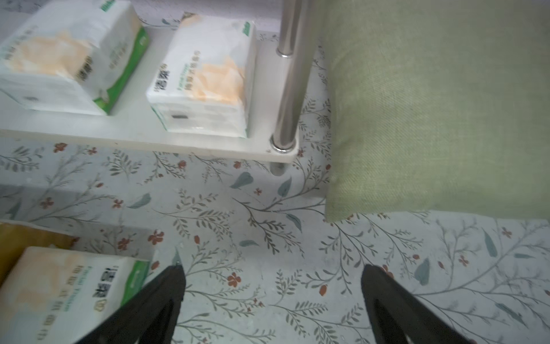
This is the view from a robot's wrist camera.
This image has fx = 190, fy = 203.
[request] Euclidean distance, fingertips → the shelf leg located at <310, 18>?
[reply] 13.8 centimeters
[request] How much does the wrist need to advance for the fingertips to be even with the white tissue pack located at <199, 91>?
[reply] 12.2 centimeters
[request] The distance from the gripper fingertips to the pale green fabric pillow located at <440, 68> is what?
[reply] 25.3 centimeters
[request] Is the white tissue pack located at <199, 91> positioned to the left or right of the gripper in this frame?
[reply] left
